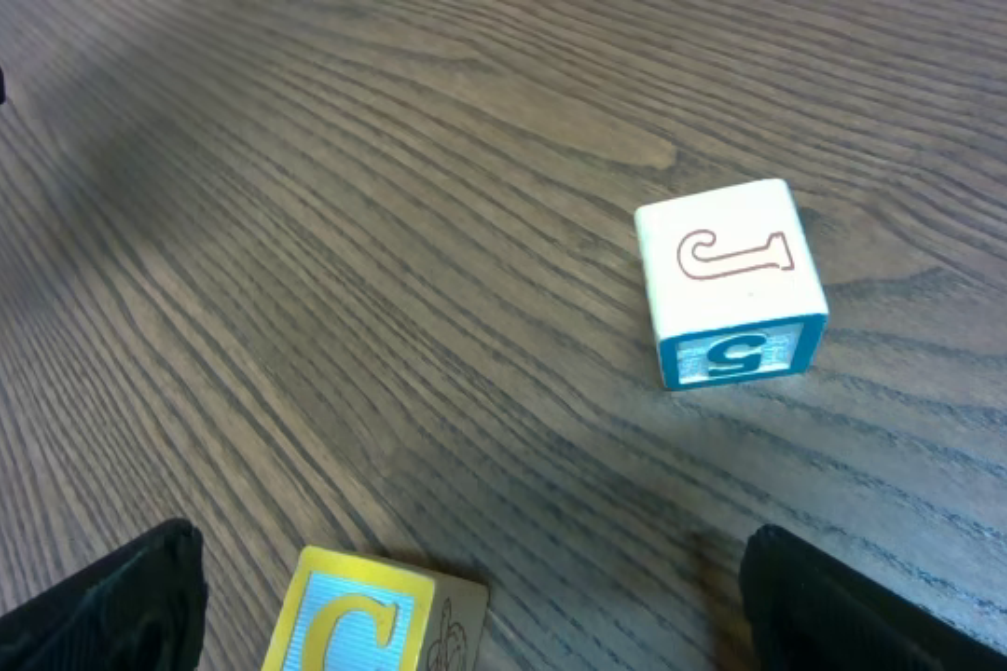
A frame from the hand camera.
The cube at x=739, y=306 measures 1 in across.
